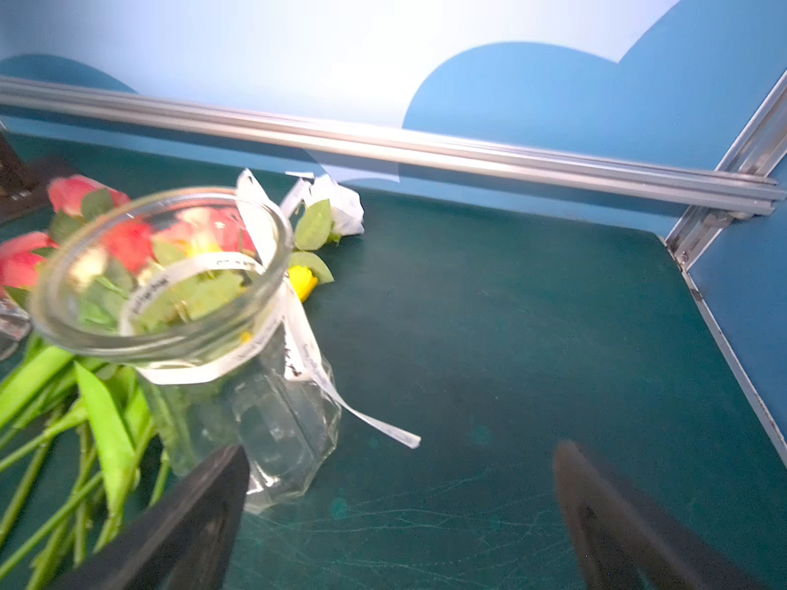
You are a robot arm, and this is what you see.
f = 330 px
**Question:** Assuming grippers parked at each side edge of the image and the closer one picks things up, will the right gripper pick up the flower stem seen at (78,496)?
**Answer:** no

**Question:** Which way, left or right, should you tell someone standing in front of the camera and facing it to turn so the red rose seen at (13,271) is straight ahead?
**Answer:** right

